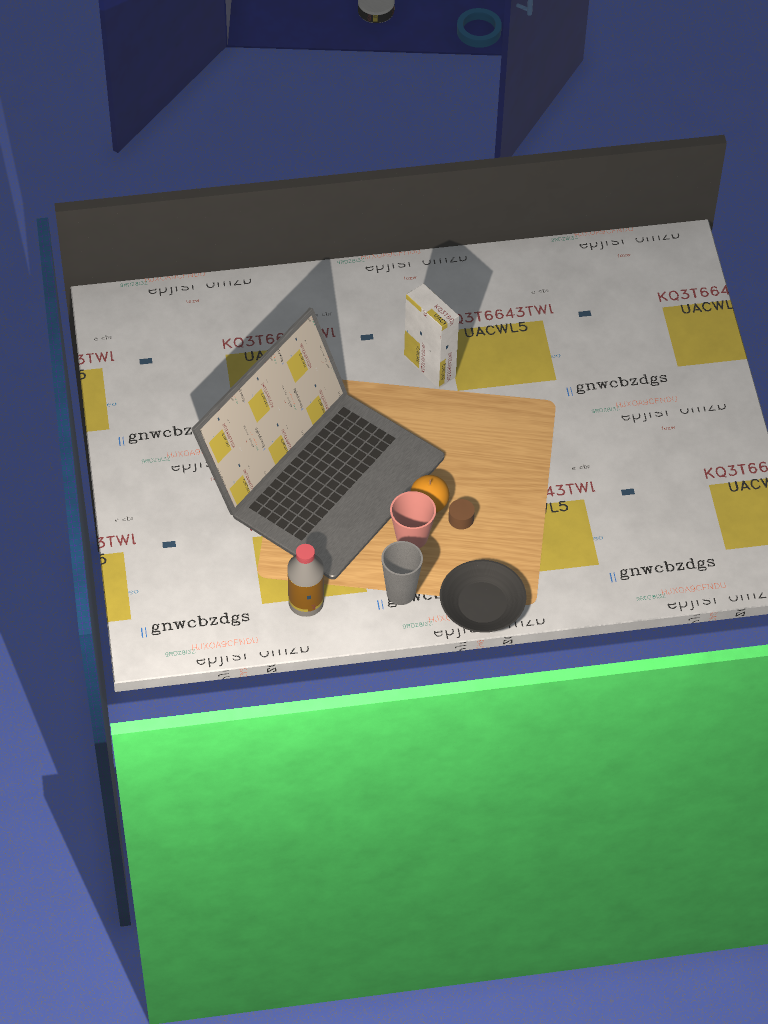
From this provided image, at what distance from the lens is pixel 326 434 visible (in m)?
4.762

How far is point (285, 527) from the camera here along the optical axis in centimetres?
465.3

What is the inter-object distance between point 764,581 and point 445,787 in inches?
24.98

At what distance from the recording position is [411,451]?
4745 millimetres

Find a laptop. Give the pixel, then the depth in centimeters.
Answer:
(308, 452), 474.1 centimeters

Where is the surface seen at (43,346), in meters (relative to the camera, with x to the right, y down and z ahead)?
(-0.722, -0.351, 5.941)

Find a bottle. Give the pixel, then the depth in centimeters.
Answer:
(305, 582), 448.4 centimeters

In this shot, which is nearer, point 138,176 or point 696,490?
point 696,490

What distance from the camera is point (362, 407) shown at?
15.739 ft

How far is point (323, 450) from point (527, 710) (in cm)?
66.7

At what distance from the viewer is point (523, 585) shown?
458.0 cm

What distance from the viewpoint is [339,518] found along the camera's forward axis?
4.665m

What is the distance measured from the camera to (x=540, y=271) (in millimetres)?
4991

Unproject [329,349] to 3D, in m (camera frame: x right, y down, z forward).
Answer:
(-0.092, -0.276, 4.749)

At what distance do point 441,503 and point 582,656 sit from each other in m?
0.964

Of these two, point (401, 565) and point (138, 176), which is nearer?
point (401, 565)

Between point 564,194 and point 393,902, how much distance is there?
1.276 m

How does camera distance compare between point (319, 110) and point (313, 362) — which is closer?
point (313, 362)

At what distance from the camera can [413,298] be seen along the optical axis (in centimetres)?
473.1
